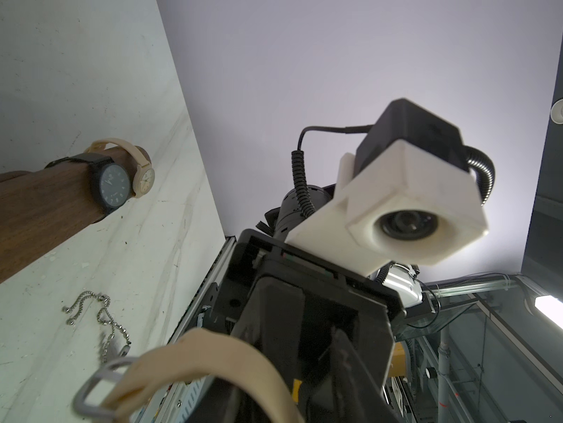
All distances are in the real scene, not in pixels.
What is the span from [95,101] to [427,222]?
0.43m

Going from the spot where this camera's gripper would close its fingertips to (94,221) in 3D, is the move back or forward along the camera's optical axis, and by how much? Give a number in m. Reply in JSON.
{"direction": "forward", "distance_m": 0.133}

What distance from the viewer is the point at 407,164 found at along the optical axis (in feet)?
0.22

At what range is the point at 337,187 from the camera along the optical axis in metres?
0.10

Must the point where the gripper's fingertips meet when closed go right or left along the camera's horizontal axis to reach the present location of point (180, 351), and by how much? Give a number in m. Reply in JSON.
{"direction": "left", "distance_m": 0.035}

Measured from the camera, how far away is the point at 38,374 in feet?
0.77

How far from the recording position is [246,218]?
771 mm

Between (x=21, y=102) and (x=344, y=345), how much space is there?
36.3cm

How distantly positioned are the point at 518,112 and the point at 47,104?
969mm

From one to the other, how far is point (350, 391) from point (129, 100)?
49.0cm

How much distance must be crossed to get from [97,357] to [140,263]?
0.12 metres

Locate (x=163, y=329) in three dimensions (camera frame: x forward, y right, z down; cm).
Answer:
(40.5, -19.3, 18.1)

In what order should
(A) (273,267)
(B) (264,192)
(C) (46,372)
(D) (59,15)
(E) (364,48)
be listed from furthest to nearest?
(B) (264,192)
(E) (364,48)
(D) (59,15)
(C) (46,372)
(A) (273,267)

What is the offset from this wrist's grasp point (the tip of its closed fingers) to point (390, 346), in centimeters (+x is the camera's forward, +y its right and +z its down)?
(1.2, 4.5, 1.0)

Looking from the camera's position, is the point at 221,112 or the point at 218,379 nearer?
the point at 218,379

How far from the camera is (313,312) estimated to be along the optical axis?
0.12 m

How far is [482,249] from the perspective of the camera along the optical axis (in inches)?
28.93

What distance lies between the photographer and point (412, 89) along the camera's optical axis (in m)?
0.61

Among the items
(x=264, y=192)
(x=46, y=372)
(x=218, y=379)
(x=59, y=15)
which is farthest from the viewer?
(x=264, y=192)

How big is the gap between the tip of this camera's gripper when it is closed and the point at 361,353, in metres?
0.03

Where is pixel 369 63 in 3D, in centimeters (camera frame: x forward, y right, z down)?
(60.0, 23.0, -36.1)

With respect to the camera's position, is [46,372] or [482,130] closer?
[46,372]

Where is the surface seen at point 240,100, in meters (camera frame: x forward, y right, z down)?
(0.658, -0.112, -0.286)

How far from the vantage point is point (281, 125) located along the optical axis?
0.67m

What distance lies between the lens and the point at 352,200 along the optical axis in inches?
3.25

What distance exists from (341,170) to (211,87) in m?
0.66
